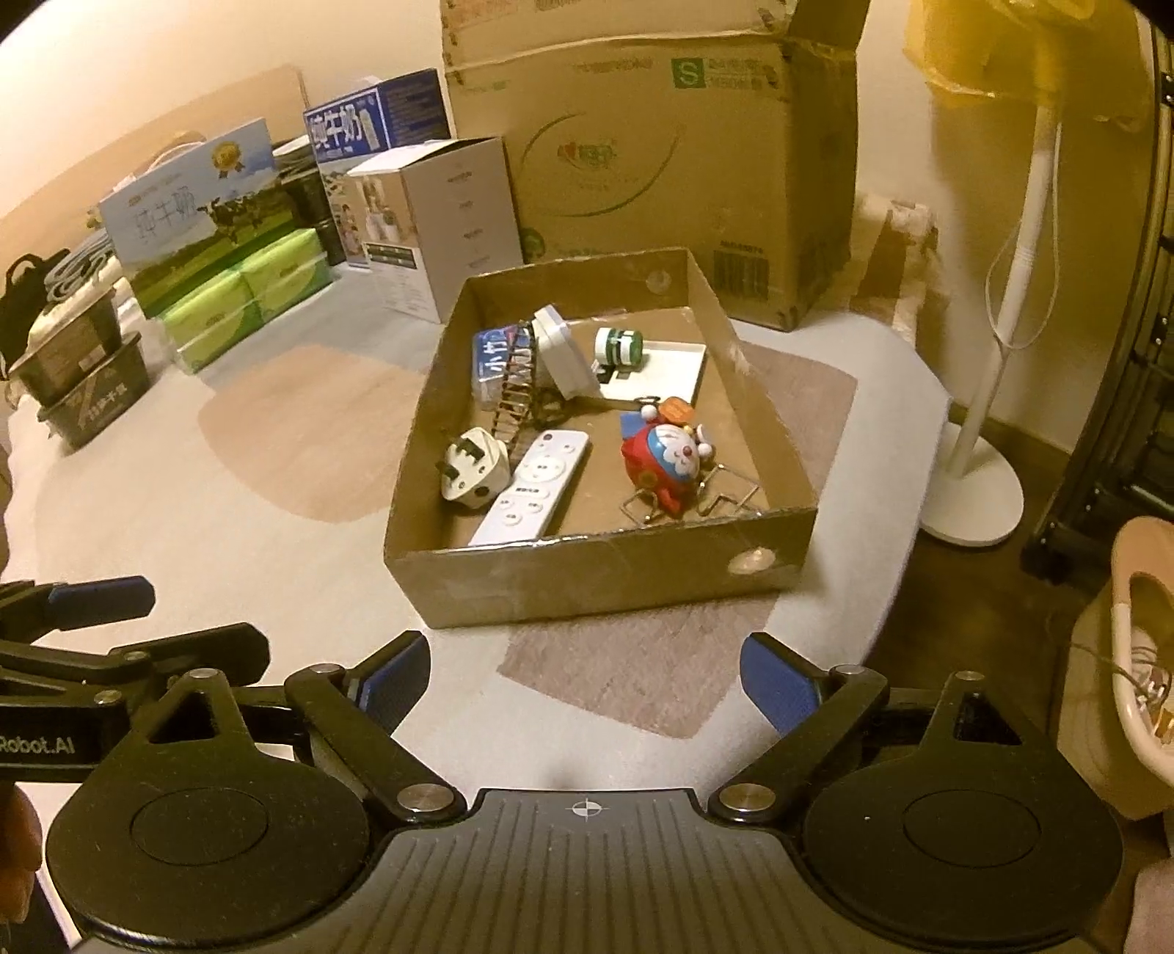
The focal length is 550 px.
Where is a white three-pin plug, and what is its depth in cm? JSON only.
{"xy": [474, 470], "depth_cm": 34.1}
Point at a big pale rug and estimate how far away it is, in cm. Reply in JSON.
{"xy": [184, 558], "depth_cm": 36.1}
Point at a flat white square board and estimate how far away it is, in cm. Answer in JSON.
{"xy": [665, 368], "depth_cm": 43.1}
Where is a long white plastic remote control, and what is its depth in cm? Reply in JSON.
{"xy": [533, 489], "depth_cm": 34.0}
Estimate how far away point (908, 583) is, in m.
0.806
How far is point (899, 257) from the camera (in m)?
0.549
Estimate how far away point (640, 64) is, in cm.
35.0
